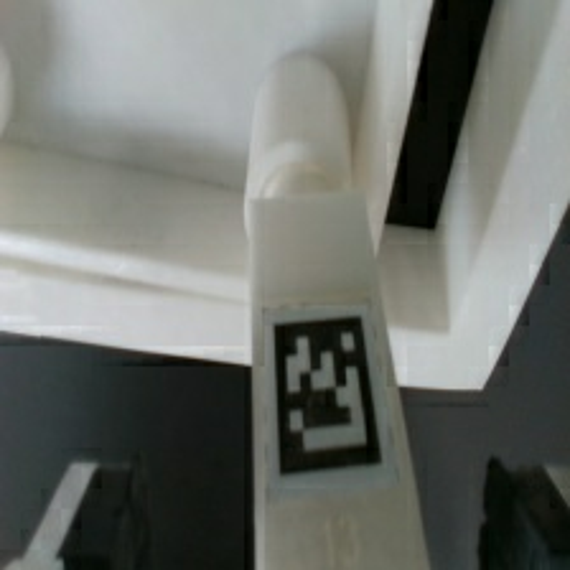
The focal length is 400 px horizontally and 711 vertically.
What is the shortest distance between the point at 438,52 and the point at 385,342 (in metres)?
0.066

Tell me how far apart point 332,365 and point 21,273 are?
0.117 meters

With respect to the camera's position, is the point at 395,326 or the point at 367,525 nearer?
the point at 367,525

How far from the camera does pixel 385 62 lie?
0.112 m

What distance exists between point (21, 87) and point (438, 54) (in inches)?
5.43

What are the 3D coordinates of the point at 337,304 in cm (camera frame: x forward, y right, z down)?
(9.2, 1.1, 0.3)

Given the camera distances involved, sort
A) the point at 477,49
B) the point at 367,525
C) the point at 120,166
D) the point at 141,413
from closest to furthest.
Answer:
the point at 367,525
the point at 477,49
the point at 120,166
the point at 141,413

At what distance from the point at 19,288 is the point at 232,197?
0.257 ft

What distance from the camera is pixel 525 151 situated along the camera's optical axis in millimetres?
105

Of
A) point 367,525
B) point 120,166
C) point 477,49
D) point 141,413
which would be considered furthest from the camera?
point 141,413

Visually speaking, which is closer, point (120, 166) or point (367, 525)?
point (367, 525)

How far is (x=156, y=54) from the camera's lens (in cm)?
12.9

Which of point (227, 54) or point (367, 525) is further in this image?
point (227, 54)

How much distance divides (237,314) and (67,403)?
0.143 meters

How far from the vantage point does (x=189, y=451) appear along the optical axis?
24.5cm

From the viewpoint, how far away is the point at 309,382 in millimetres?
84

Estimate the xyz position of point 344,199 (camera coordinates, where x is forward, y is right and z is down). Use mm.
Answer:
(103, 14, -12)

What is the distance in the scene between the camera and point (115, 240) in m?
0.135

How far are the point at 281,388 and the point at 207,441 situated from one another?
0.168 m

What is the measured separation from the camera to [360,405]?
0.083 metres

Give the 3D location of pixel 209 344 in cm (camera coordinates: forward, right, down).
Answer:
(15.1, -3.0, 1.4)

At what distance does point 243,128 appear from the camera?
0.139 m

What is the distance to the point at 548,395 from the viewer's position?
0.201 metres
